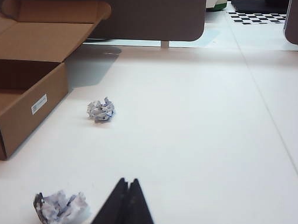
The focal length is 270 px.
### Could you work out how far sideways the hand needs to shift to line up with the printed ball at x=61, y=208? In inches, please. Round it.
3in left

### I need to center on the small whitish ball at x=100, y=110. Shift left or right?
left

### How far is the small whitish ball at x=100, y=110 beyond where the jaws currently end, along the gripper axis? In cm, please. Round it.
27cm

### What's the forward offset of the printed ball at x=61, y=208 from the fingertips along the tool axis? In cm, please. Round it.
10cm

